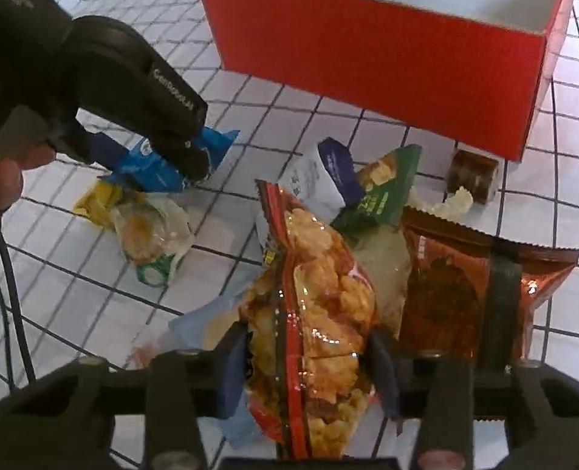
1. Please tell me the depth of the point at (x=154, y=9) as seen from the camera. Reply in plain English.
The camera is separated from the point at (x=154, y=9) by 52.9 centimetres.
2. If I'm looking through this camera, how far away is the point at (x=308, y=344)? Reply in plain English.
In this image, the depth of the point at (x=308, y=344) is roughly 11.5 centimetres.
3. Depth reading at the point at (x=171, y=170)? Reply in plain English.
In this image, the depth of the point at (x=171, y=170) is roughly 26.5 centimetres.
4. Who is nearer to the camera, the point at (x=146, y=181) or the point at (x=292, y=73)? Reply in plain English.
Of the point at (x=146, y=181) and the point at (x=292, y=73), nearest the camera position is the point at (x=146, y=181).
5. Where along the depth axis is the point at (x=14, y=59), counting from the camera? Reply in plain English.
Relative to the camera, the point at (x=14, y=59) sits at a depth of 14.5 centimetres.
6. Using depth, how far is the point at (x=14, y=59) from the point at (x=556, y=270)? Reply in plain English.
The actual distance between the point at (x=14, y=59) and the point at (x=556, y=270) is close to 24.6 centimetres.
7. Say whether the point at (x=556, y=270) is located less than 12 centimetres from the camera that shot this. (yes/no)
No
